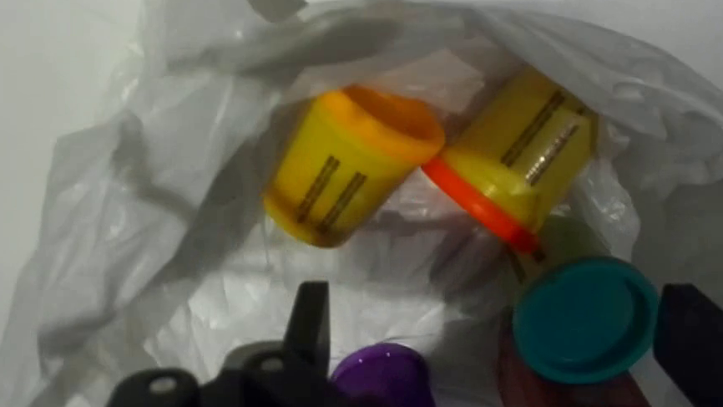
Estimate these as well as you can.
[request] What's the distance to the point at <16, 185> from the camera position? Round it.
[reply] ~0.25 m
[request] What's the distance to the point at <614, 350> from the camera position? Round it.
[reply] ~0.22 m
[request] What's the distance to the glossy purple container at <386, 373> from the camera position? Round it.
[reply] ~0.26 m
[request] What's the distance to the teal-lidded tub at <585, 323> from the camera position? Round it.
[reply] ~0.22 m
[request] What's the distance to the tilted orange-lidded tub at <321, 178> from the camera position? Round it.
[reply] ~0.21 m
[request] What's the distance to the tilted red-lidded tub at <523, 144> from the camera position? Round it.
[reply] ~0.20 m
